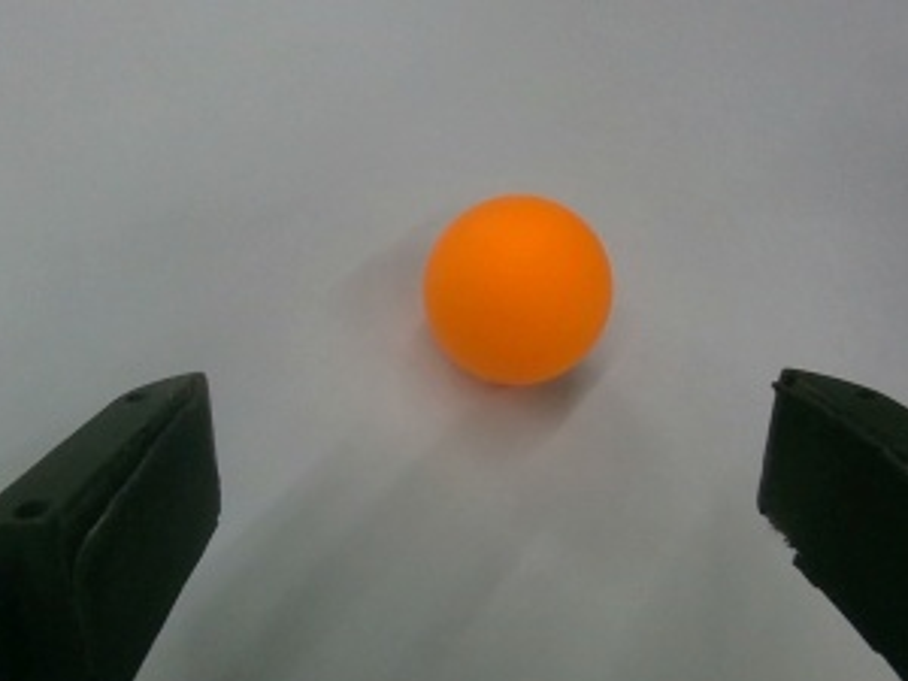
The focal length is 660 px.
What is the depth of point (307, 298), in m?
0.157
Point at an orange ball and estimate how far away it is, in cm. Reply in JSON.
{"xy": [519, 267], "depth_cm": 12.4}
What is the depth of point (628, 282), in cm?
17.7
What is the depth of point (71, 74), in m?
0.182
